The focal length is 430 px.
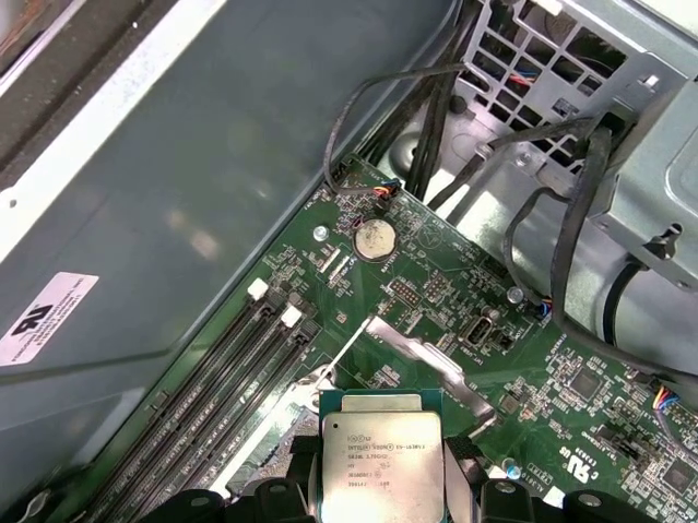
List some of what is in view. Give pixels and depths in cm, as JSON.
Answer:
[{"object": "cpu", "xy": [380, 464], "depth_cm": 14.8}, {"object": "round coin cell battery", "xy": [373, 238], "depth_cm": 21.4}, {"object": "grey metal drive cage", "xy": [645, 164], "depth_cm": 13.5}]

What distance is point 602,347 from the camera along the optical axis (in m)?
0.20

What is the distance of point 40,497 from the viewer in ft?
0.62

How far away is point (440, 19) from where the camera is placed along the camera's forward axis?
21.6cm

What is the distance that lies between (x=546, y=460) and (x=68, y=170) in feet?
0.72

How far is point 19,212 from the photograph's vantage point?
0.07 metres

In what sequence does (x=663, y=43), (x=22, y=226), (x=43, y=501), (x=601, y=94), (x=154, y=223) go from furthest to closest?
(x=43, y=501) → (x=601, y=94) → (x=663, y=43) → (x=154, y=223) → (x=22, y=226)

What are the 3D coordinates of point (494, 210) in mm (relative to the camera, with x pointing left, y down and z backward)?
(-78, -27, -232)

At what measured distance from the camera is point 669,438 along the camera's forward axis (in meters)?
0.20

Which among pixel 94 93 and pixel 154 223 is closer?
pixel 94 93

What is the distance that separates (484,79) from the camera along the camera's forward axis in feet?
0.69

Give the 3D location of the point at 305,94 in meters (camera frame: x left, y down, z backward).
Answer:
(0.015, -0.056, -0.146)

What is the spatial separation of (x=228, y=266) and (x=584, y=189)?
147mm

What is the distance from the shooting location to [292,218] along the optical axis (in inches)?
8.75

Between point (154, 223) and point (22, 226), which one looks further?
point (154, 223)

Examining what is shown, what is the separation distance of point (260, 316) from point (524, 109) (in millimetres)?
162

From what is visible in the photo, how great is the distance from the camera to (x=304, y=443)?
143mm

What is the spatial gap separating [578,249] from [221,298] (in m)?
0.19
